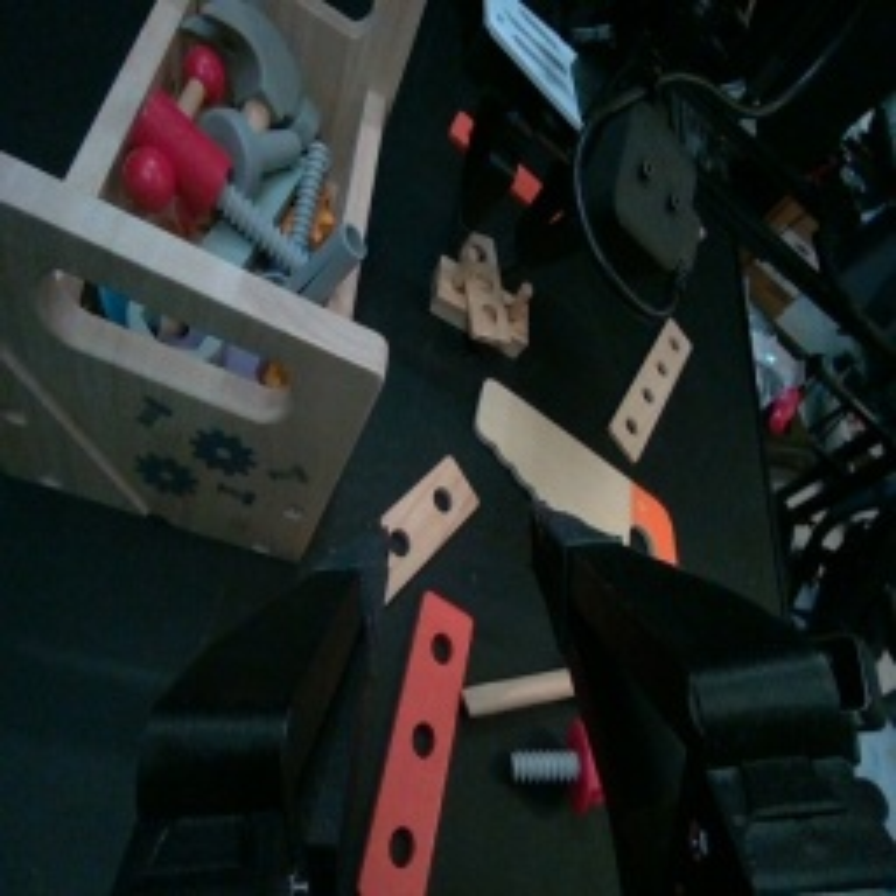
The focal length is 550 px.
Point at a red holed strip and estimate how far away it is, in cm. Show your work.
Pixel: (411, 789)
Endpoints: (391, 742), (449, 754)
Size in the image = sqrt((449 - 391)^2 + (754 - 742)^2) = 59 px
Actual size ≈ 2.9 cm
Distance from the camera = focal length * actual size / size in the image = 550 * 2.9 / 59 = 27.0 cm
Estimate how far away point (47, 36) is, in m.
0.302
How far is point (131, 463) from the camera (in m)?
0.210
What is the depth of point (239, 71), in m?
0.279
